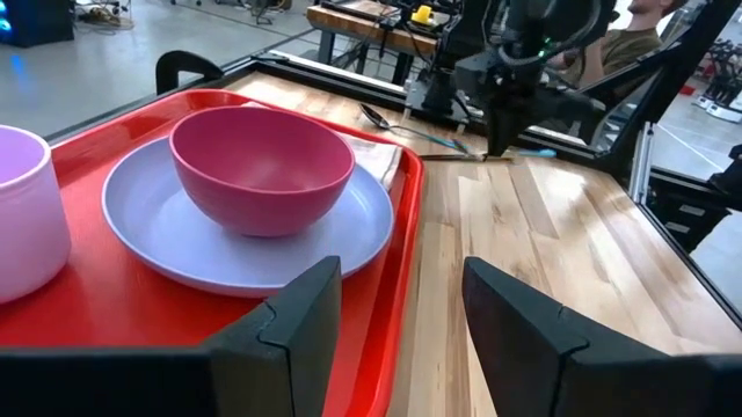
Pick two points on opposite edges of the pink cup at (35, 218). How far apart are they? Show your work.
Physical size: about 9.9 cm
Edges: (35, 134), (35, 289)
Size in pixels = 289 - 134 = 155 px
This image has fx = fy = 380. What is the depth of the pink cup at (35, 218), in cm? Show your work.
Distance from the camera = focal length * physical size / size in pixels = 380 * 9.9 / 155 = 24.3 cm
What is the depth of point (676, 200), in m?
0.721
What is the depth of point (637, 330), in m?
0.366
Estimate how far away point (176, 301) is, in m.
0.269
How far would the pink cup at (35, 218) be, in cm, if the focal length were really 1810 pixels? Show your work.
Distance from the camera = focal length * physical size / size in pixels = 1810 * 9.9 / 155 = 115.6 cm
